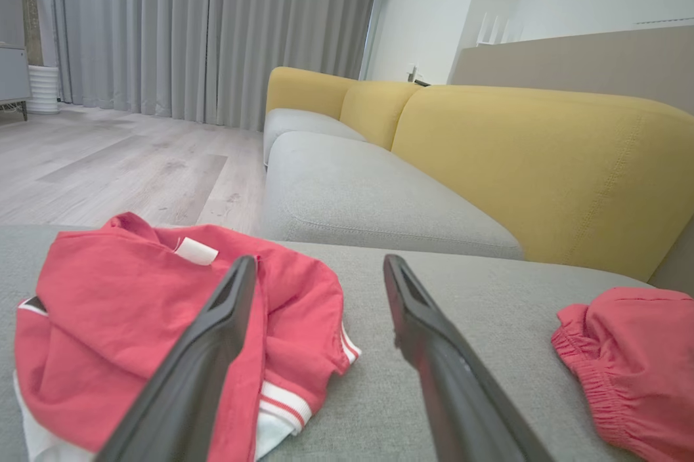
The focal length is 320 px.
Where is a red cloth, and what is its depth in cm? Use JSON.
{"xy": [123, 292], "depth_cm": 19.0}
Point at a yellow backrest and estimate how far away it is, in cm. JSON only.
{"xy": [584, 165], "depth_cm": 65.9}
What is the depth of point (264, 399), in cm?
18.8
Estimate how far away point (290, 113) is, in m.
2.219
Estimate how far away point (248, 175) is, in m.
1.889
